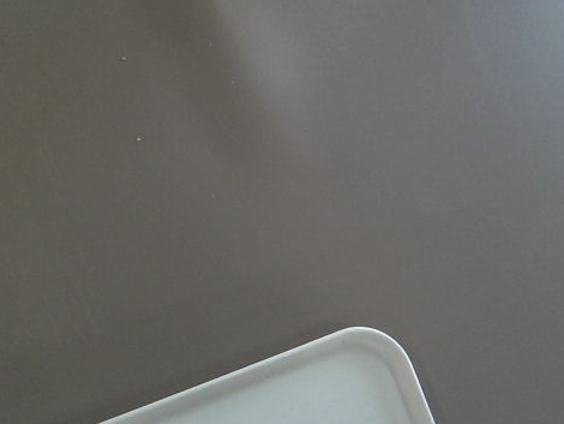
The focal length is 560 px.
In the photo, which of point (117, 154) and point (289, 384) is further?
point (117, 154)

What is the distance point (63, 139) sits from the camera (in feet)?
1.15

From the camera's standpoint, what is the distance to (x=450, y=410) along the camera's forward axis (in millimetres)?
340

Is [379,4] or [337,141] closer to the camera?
[337,141]

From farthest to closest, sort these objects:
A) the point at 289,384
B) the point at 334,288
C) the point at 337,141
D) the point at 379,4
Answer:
the point at 379,4 → the point at 337,141 → the point at 334,288 → the point at 289,384

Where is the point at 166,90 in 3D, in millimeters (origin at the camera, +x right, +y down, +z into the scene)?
(-75, -79, 372)

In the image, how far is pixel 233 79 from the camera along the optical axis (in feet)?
1.26

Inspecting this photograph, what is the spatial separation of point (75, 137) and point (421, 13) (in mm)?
267

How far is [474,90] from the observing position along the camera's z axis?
0.41m

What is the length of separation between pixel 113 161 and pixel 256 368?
0.15m

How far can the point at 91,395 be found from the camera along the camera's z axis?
1.012ft

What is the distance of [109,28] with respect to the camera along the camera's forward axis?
0.38 meters

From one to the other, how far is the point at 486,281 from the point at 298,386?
14.7cm

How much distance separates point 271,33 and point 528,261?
0.786 feet

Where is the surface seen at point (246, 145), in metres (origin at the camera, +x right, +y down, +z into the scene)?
(-0.023, -0.043, 0.370)

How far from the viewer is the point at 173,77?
14.79 inches

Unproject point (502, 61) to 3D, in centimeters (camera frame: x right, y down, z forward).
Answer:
(16.8, -11.5, 42.8)

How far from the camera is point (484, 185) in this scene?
15.46 inches

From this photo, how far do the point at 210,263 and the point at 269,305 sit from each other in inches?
1.75

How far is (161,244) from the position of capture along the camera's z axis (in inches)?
13.42

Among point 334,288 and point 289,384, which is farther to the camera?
point 334,288

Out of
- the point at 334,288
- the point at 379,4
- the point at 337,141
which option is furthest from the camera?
the point at 379,4

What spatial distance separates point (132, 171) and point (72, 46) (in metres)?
0.09
